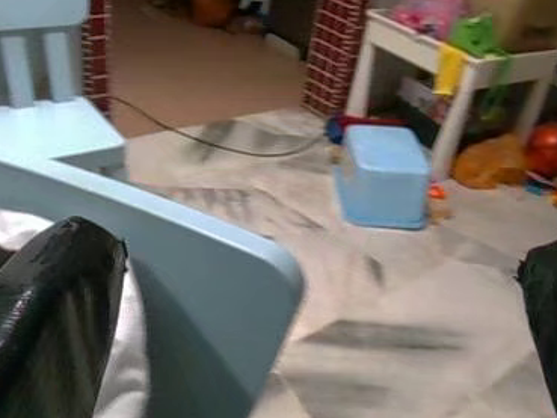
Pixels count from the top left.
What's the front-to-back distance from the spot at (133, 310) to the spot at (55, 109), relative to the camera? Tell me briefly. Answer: The spot at (55, 109) is farther by 965 mm.
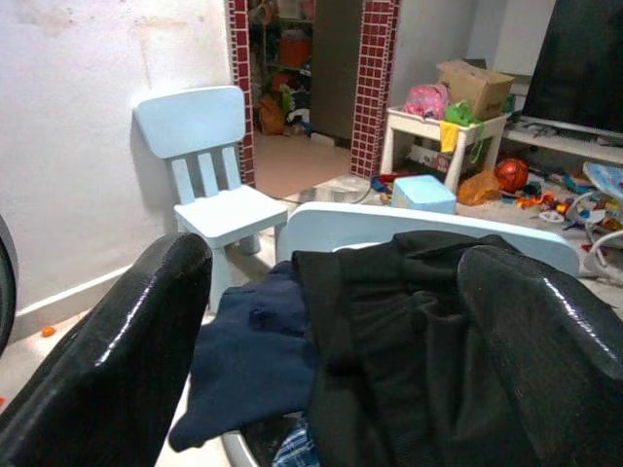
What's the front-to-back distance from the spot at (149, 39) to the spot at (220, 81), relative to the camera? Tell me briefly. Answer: The spot at (220, 81) is farther by 204 mm.
